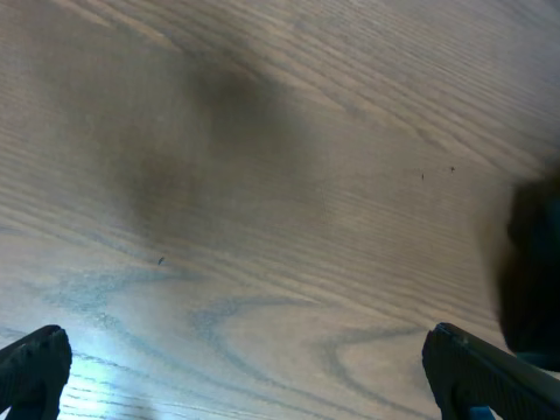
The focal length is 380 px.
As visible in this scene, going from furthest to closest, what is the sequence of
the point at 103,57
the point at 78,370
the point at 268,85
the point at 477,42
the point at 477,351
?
1. the point at 477,42
2. the point at 268,85
3. the point at 103,57
4. the point at 78,370
5. the point at 477,351

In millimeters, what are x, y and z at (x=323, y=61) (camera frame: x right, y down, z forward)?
(42, -144, 371)

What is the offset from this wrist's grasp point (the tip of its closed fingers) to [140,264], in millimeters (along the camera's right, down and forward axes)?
(-100, 9, 194)

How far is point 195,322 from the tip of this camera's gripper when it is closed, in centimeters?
21.8

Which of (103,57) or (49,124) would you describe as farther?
(103,57)

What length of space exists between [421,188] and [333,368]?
193 millimetres

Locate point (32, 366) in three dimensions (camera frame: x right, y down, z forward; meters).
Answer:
(-0.053, 0.033, 0.076)

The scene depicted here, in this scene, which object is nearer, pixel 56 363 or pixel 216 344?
pixel 56 363

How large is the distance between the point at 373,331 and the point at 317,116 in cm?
20.4

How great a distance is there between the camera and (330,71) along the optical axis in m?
0.372

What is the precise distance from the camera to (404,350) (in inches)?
14.04

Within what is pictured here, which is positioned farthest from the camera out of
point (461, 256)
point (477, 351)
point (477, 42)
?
point (477, 42)

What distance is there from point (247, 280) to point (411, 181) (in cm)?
19.2

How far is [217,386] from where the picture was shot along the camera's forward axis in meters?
0.296

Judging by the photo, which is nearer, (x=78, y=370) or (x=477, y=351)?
(x=477, y=351)

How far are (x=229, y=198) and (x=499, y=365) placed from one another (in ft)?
0.865

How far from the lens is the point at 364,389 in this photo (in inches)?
13.31

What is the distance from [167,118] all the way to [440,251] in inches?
11.31

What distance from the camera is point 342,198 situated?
0.357 m

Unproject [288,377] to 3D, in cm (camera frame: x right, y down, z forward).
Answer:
(0.7, 14.0, 31.7)

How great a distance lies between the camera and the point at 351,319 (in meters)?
0.343

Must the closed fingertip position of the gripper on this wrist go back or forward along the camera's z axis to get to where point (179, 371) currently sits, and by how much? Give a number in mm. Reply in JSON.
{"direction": "forward", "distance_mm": 193}

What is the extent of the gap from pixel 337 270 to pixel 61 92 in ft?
0.902

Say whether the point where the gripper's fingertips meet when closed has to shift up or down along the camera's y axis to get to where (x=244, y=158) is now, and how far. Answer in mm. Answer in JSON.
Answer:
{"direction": "up", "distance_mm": 79}

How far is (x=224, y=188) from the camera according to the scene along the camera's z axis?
0.320 m

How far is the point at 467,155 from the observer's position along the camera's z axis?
414mm

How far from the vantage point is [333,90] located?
370mm
